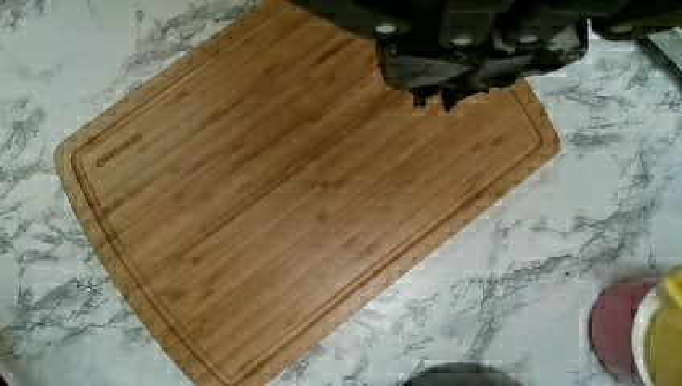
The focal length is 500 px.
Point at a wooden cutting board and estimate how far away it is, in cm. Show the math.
Location: (298, 193)
Edge pixels: (207, 42), (395, 279)
Size in the image = √((395 - 207)² + (279 - 42)²) = 303 px
True size ≈ 29.2 cm
Depth = focal length · true size / size in the image = 500 · 29.2 / 303 = 48.2 cm
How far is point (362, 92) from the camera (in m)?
0.478
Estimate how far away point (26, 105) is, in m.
0.493
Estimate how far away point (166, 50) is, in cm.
50.5
